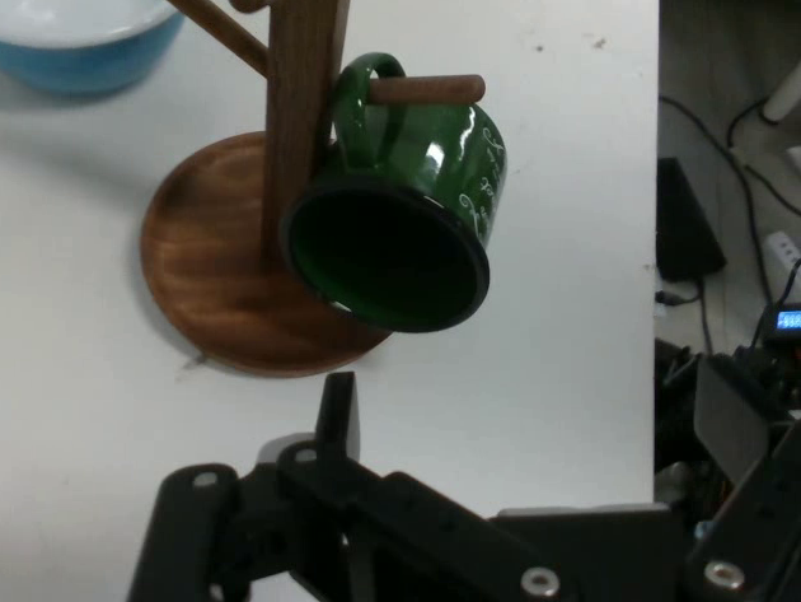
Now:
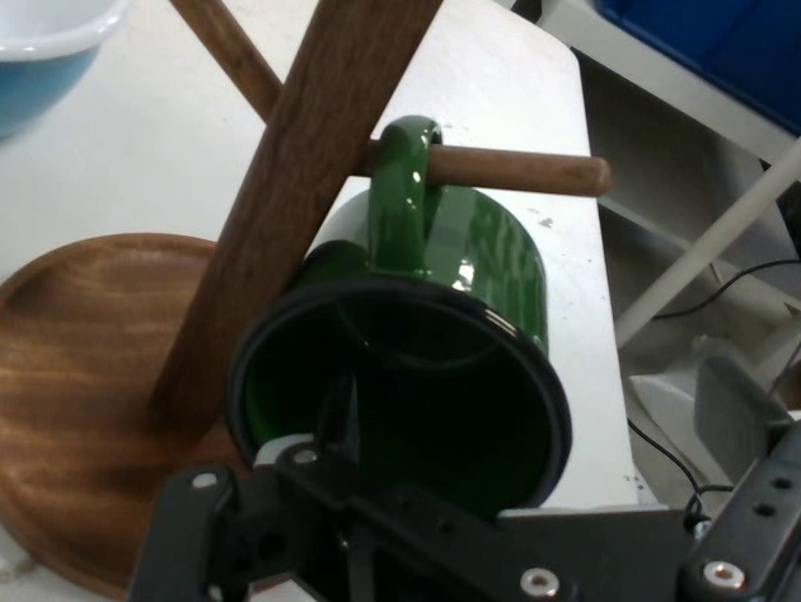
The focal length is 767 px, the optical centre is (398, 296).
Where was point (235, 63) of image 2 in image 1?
[240, 49]
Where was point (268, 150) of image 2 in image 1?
[272, 101]
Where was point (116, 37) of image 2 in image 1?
out of view
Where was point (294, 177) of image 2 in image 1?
[290, 115]
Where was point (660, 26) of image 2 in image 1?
out of view
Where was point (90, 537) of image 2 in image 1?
[235, 340]
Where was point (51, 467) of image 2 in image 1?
[206, 301]
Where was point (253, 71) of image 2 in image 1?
[252, 52]
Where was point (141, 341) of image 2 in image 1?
[251, 213]
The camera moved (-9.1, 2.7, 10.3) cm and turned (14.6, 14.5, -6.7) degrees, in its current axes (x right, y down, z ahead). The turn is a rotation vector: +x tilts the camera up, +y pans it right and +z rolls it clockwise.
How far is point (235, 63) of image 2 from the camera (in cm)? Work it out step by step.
Same point in image 1: (240, 49)
Lens distortion: small
With the camera's turn undone = (240, 49) rotated by (-14.6, -14.5, 6.7) degrees = (56, 213)
Shift in x = 56 - 235 = -179 px
Pixels from centre = 56 - 398 = -342 px
Depth = (focal length * move right - pixels from centre * move ahead) / shift = (767 * (-9.1) - (-342) * 10.3) / (-179) = (-6979.7 - (-3522.6)) / (-179) = -3457.1 / (-179) = 19.3 cm
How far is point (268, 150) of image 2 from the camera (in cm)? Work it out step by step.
Same point in image 1: (272, 101)
Lens distortion: small
With the camera's turn undone = (272, 101) rotated by (-14.6, -14.5, 6.7) degrees = (81, 269)
Shift in x = 81 - 268 = -187 px
Pixels from centre = 81 - 398 = -317 px
Depth = (focal length * move right - pixels from centre * move ahead) / shift = (767 * (-9.1) - (-317) * 10.3) / (-187) = (-6979.7 - (-3265.1)) / (-187) = -3714.6 / (-187) = 19.9 cm
